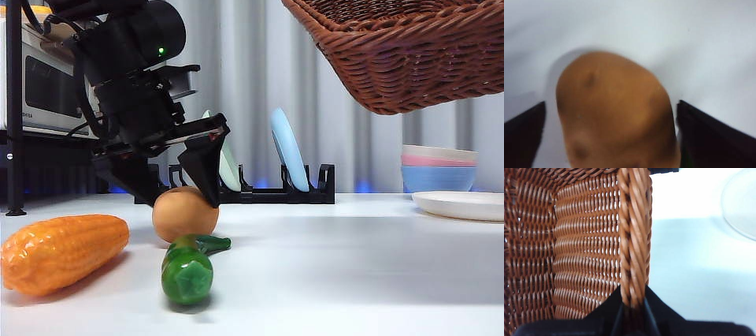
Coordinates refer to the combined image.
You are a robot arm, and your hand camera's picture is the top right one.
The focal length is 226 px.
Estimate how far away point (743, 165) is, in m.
0.077
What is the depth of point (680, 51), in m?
0.172
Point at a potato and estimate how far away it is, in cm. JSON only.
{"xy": [615, 117], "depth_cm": 11.3}
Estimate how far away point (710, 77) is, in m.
0.176
